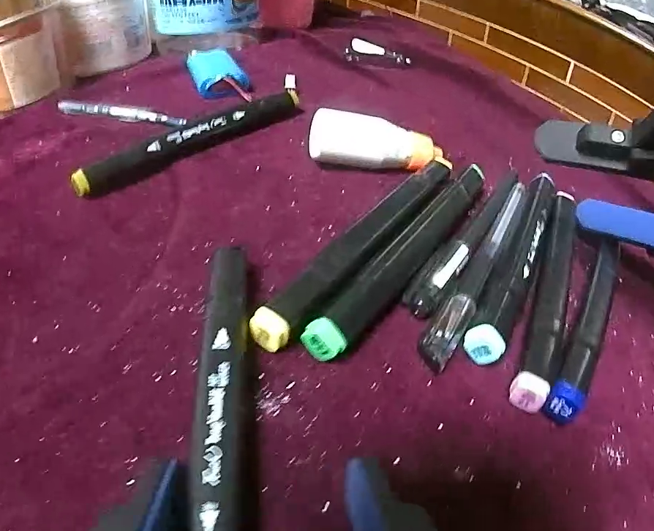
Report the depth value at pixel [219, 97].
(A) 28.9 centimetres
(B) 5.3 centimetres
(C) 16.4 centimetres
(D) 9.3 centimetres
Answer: A
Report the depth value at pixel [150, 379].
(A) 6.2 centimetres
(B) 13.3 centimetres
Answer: B
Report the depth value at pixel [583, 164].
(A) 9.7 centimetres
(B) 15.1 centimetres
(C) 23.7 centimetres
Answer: B
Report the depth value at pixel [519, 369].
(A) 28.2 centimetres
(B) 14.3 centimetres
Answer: B
